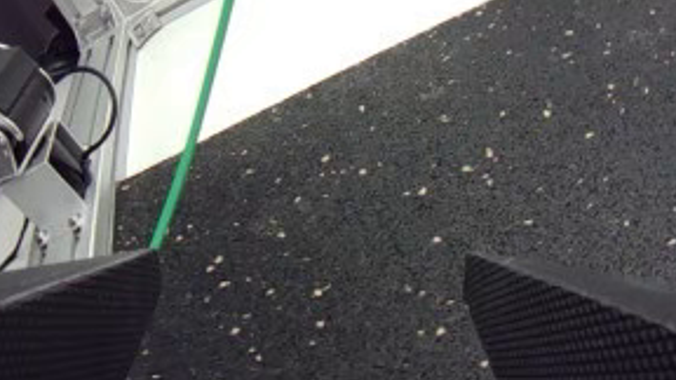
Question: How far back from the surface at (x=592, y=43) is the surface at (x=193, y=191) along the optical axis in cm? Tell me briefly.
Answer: 6 centimetres behind.

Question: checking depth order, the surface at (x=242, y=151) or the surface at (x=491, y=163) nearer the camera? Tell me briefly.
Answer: It looks like the surface at (x=491, y=163) is nearer.

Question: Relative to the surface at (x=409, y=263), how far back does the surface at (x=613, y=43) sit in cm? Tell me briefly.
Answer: Estimated 5 centimetres.

